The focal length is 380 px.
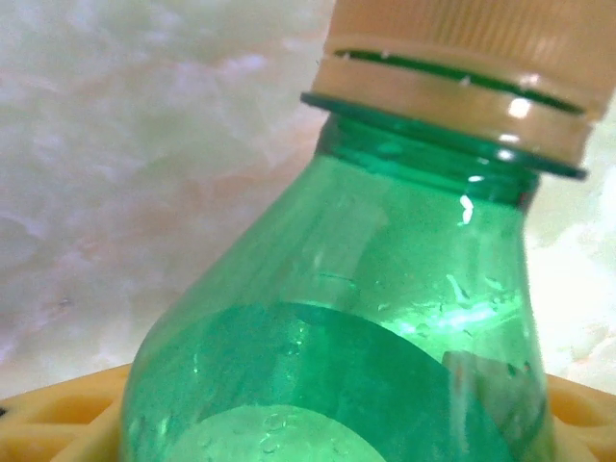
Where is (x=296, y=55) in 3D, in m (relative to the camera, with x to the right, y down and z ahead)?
(-0.004, -0.067, 0.143)

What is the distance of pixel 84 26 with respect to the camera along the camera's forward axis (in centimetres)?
14.2

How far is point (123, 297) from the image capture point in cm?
15.4

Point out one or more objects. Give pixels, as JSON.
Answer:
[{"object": "green bottle", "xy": [385, 318]}]

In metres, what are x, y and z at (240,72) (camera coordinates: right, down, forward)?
(-0.026, -0.060, 0.144)

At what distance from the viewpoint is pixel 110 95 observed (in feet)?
0.476

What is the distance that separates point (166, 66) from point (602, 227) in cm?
18.2

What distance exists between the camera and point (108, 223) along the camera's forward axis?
15.0 centimetres

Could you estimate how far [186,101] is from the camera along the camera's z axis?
0.145 meters

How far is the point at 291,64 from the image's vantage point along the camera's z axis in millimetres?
143

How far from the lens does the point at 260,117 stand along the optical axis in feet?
0.478

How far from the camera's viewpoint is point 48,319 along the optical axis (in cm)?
15.5

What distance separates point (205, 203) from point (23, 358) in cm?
10.2

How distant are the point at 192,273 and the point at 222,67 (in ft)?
0.267
